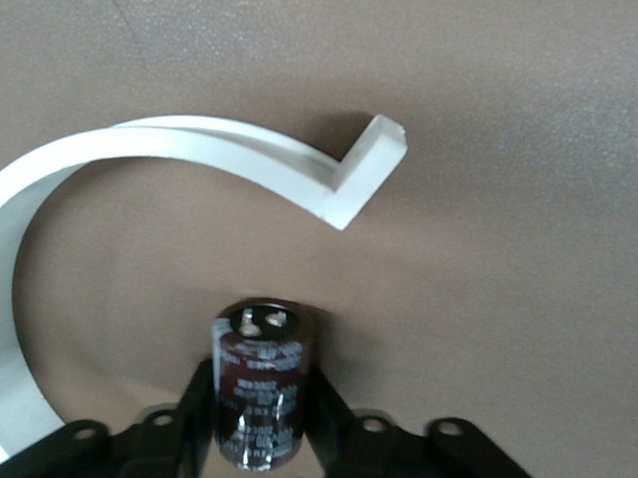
the curved white strip z-depth - 15.4cm.
the capacitor z-depth - 12.3cm.
longest extent of the capacitor - 5.2cm.
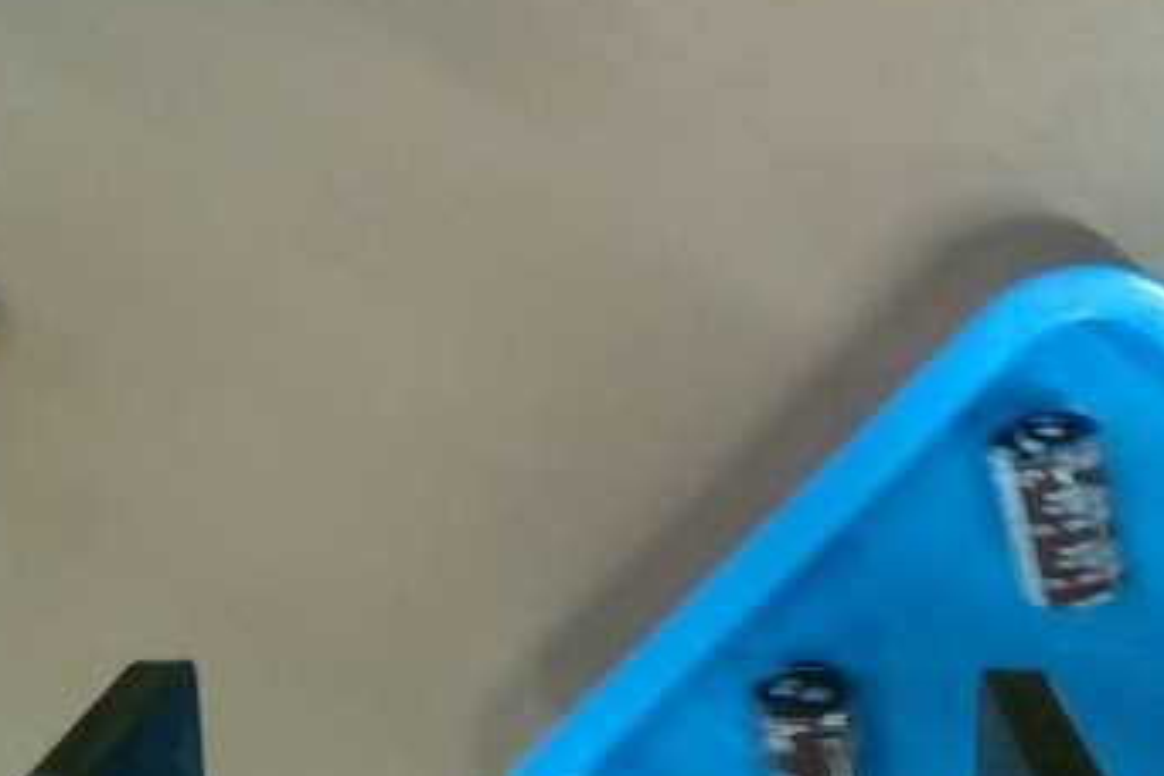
the capacitor @ (1049, 464) z-depth - 34.0cm.
